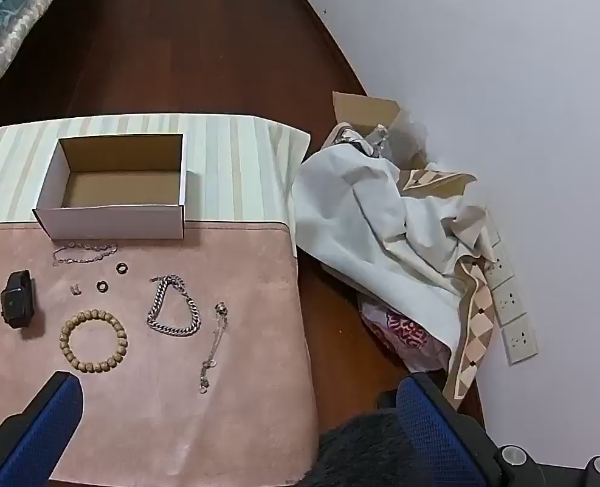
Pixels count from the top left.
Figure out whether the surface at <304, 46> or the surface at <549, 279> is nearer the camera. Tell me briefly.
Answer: Pretty sure it's the surface at <549, 279>.
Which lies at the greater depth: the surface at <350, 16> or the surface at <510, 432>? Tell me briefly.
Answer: That's the surface at <350, 16>.
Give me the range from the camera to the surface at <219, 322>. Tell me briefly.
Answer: 16.2 inches from the camera.
